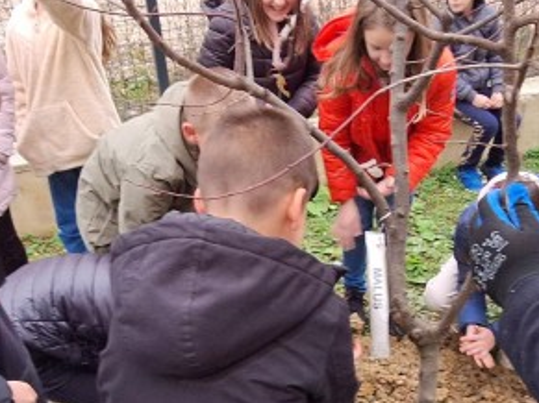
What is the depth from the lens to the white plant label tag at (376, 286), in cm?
160.8
